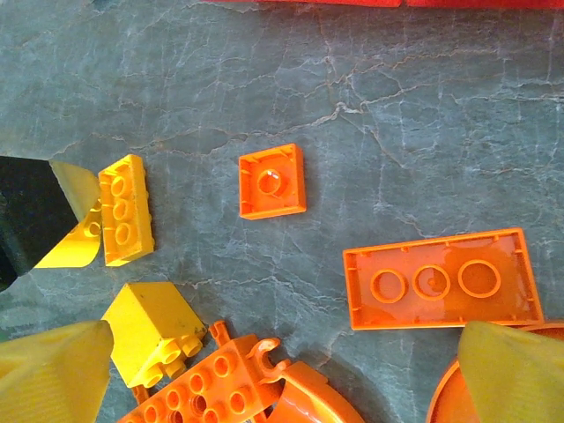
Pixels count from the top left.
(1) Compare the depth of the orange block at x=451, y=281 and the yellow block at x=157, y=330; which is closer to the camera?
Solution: The orange block.
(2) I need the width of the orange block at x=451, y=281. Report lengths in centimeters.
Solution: 3.1 cm.
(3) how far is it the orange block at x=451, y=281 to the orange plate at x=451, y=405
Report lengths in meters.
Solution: 0.043 m.
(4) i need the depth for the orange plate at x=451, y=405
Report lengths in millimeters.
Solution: 120 mm.
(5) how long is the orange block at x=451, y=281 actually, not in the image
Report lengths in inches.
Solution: 2.5 in.
